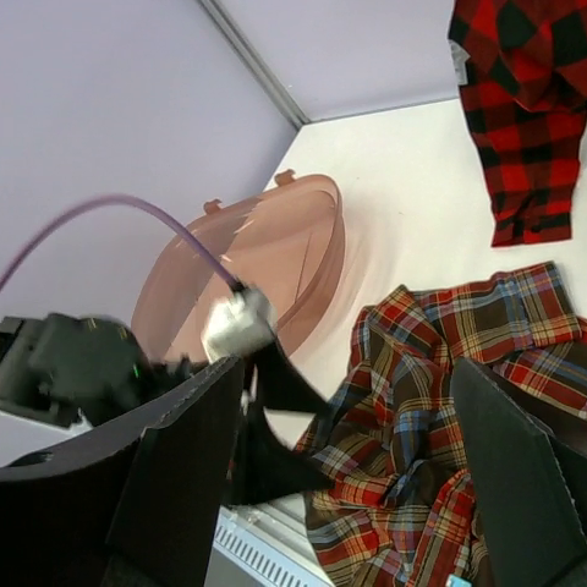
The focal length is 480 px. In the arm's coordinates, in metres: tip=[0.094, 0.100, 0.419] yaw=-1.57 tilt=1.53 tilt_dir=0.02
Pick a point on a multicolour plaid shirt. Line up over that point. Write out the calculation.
Multicolour plaid shirt: pixel (396, 522)
Going straight down, the gripper lands at: (580, 556)
Gap right in the image ≈ -0.153 m
Gap up in the image ≈ 0.035 m
Image right, in the arm's axes = (cos(yaw), sin(yaw)) = (cos(-1.57), sin(-1.57)) = (0.001, -1.000)
Image up, in the arm's axes = (-sin(yaw), cos(yaw)) = (1.000, 0.001)
Move = gap right × image right + gap up × image up = -0.153 × (0.001, -1.000) + 0.035 × (1.000, 0.001) = (0.035, 0.153) m
Goal = tip + move = (0.094, 0.100) + (0.035, 0.153) = (0.129, 0.253) m
Length of the move = √(0.035² + 0.153²) = 0.157 m
Lined up already (within 0.02 m)? 0.157 ≥ 0.02, so no
